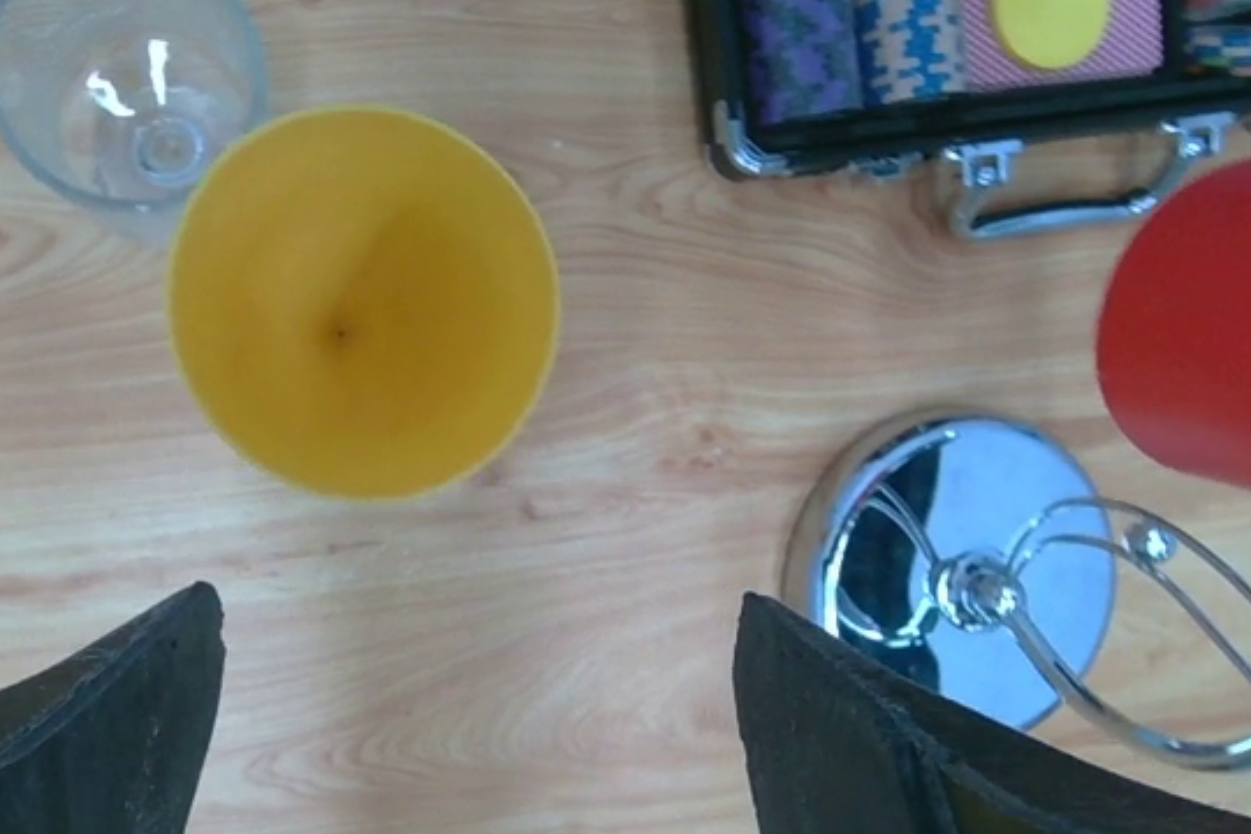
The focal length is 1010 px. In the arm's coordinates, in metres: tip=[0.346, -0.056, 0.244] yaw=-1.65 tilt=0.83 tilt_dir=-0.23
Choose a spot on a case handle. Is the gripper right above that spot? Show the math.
Case handle: at (981, 158)
Spot straight below the gripper: (376, 492)
Error right in the image: about 0.224 m
Error up in the image: about 0.128 m
Image right, in the arm's axes = (cos(yaw), sin(yaw)) = (cos(-1.65), sin(-1.65)) = (-0.079, -0.997)
Image up, in the arm's axes = (-sin(yaw), cos(yaw)) = (0.997, -0.079)
Move = error right * image right + error up * image up = 0.224 * (-0.079, -0.997) + 0.128 * (0.997, -0.079) = (0.110, -0.233) m
Target = tip + move = (0.346, -0.056) + (0.110, -0.233) = (0.456, -0.289) m
Length of the move = sqrt(0.110^2 + (-0.233)^2) = 0.258 m
Lined up (within 0.02 m)? 0.258 >= 0.02, so no
